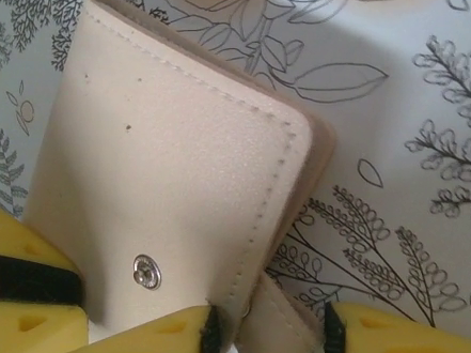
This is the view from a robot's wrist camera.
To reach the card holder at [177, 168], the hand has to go left.
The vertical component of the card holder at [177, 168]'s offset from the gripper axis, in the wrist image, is 0.035 m up.
